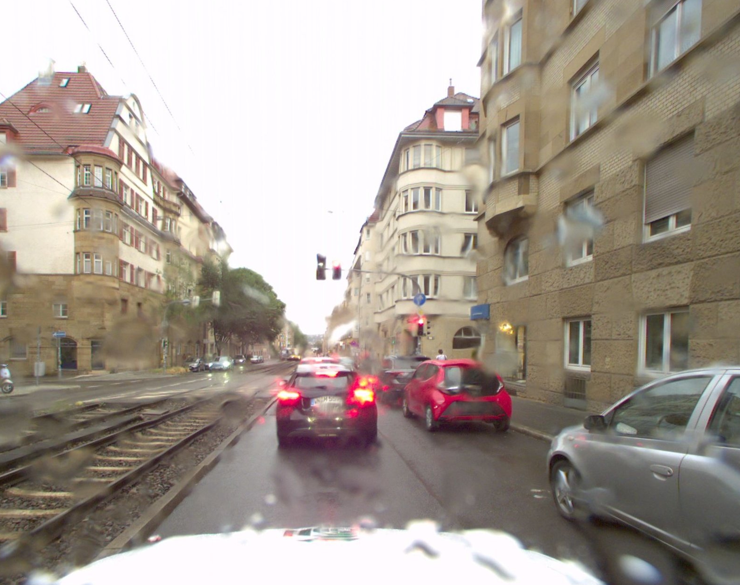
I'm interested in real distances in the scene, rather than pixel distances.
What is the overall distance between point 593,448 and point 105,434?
8.60 m

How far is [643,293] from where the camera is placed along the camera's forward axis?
1033cm

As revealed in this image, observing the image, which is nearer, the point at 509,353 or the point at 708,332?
the point at 708,332

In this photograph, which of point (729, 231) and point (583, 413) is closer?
point (583, 413)

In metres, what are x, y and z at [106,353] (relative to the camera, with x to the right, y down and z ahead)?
(-20.76, 4.59, 33.10)

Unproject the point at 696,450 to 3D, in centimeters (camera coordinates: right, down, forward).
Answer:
(198, 98, 296)

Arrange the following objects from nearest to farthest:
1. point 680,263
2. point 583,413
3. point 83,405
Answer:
point 583,413 → point 680,263 → point 83,405

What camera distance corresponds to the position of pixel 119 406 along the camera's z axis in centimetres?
1316

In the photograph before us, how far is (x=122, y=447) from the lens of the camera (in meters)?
7.59

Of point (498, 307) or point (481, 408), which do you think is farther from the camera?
point (498, 307)

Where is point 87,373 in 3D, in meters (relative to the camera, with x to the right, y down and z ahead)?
(-21.53, 5.99, 31.73)

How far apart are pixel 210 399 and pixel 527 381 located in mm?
10904

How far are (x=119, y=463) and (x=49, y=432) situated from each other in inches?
119

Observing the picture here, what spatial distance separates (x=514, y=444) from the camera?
790 centimetres

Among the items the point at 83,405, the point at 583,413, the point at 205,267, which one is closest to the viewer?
the point at 583,413

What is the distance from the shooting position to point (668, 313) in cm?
983

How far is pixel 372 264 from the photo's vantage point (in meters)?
58.1

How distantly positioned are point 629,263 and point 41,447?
1211cm

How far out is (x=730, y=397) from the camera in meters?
2.99

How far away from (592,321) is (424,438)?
590 cm

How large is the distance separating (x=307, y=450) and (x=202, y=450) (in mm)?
1734

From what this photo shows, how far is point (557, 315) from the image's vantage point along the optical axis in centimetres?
1365

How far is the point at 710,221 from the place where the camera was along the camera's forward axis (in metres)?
8.89
